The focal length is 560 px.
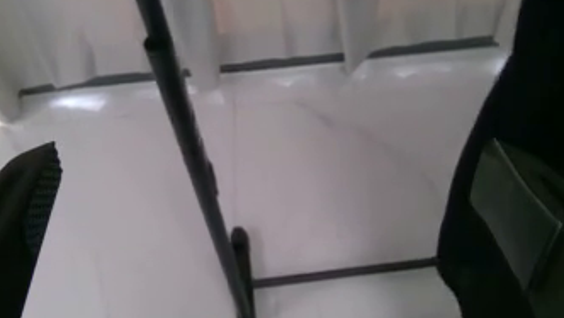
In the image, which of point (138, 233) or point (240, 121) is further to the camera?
point (240, 121)

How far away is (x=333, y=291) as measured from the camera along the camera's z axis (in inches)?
44.44

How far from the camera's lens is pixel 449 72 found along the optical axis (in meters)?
1.465

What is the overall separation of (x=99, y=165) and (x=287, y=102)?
51.0 centimetres

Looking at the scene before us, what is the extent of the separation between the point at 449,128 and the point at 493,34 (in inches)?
11.82

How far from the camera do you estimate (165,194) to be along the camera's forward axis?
1.293 metres

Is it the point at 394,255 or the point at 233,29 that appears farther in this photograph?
the point at 233,29

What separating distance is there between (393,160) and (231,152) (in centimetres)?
38.4

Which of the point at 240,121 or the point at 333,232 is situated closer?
the point at 333,232

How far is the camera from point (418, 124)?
1370mm

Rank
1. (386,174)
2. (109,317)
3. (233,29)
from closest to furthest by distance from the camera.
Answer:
(109,317)
(386,174)
(233,29)

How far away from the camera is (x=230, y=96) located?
4.792 ft

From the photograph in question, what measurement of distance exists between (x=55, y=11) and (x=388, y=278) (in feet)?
3.332

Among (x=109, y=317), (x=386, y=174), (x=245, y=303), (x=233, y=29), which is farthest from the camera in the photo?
(x=233, y=29)

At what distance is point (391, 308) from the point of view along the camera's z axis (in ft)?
3.619

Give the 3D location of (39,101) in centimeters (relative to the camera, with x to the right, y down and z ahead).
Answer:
(-68.2, -16.3, 148.8)

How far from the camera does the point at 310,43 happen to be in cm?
146.9

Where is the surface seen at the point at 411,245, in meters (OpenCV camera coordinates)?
(0.270, 0.184, 1.182)

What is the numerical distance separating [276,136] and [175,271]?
418 millimetres

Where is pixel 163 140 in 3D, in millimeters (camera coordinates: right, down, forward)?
(-303, -47, 1385)

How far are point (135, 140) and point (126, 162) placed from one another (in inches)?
2.85

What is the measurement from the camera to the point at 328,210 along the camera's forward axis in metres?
1.243

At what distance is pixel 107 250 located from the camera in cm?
121.2
